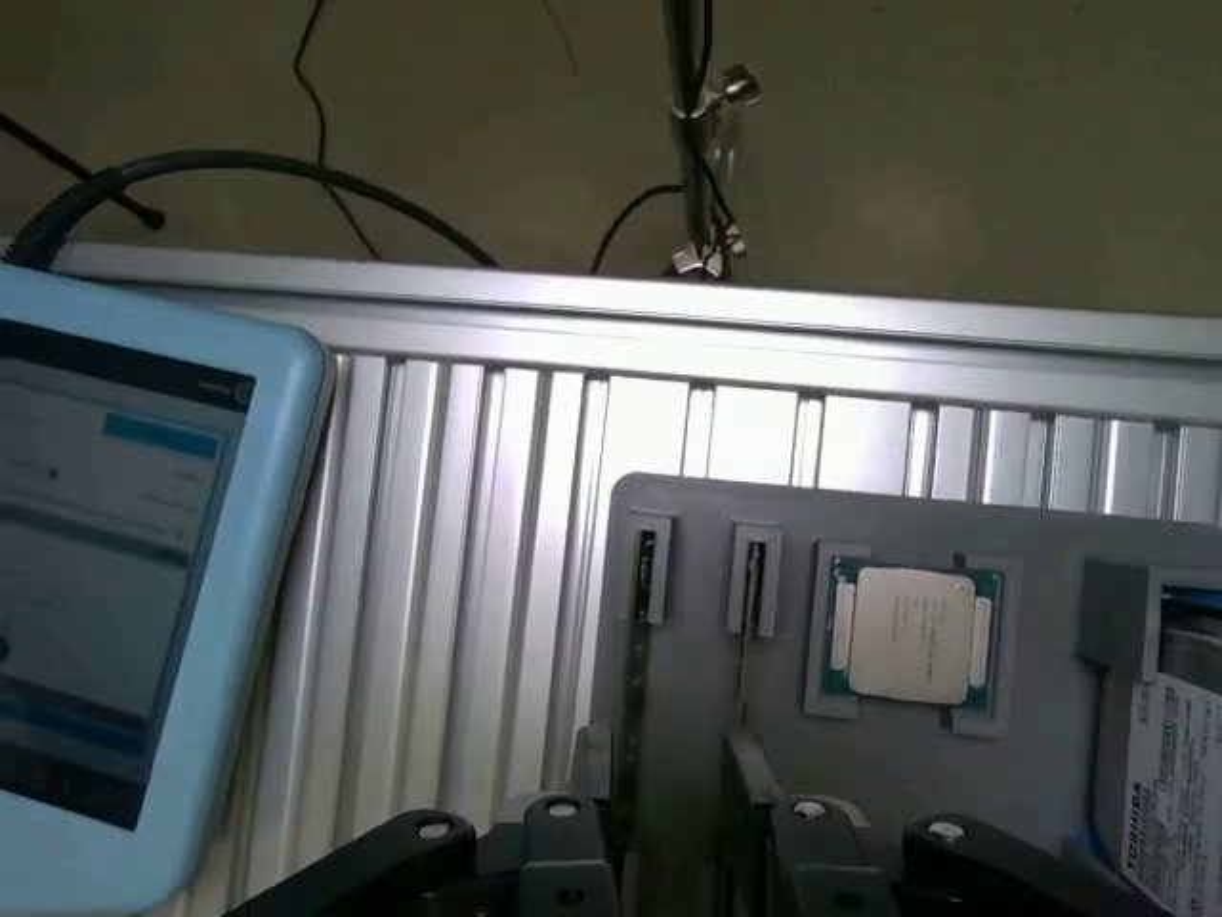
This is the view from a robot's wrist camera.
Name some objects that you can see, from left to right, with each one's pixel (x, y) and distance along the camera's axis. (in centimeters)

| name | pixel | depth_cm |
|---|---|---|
| light blue tablet | [155, 457] | 27.0 |
| metal pole | [678, 54] | 39.1 |
| gray plastic tray | [1024, 768] | 24.7 |

